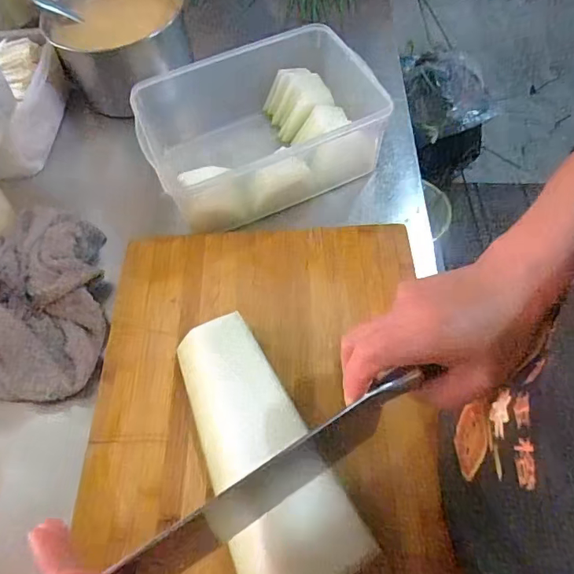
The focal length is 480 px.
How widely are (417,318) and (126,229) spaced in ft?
1.589

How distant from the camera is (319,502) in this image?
357mm

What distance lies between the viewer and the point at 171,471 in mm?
426

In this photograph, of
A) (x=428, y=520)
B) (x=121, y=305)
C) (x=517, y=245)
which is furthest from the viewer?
(x=121, y=305)

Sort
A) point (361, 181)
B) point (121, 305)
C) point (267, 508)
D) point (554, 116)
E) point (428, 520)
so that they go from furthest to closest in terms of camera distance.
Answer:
point (554, 116) > point (361, 181) > point (121, 305) > point (428, 520) > point (267, 508)

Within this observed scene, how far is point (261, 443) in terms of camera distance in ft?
1.255

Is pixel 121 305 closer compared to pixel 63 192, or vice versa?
pixel 121 305

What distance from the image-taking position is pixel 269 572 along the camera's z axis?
0.337 m

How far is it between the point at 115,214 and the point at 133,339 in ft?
0.800

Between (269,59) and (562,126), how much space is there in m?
1.488

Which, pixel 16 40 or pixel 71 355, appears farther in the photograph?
pixel 16 40

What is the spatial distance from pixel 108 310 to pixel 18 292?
9.4cm

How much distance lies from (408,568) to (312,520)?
0.097 metres

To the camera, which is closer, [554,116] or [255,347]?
[255,347]

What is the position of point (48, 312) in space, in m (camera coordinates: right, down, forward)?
(-0.256, 0.024, 0.504)

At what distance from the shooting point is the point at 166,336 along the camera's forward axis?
0.474 meters

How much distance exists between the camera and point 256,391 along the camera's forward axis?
0.403m

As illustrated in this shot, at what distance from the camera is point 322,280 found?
49.7cm

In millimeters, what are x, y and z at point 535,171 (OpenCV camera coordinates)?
(810, -388, 1552)

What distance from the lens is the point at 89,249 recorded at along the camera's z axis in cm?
54.3

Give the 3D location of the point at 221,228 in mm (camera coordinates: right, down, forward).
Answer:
(-78, -71, 546)

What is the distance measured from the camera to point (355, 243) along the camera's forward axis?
515mm

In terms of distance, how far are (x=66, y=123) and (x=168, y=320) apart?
0.353 m
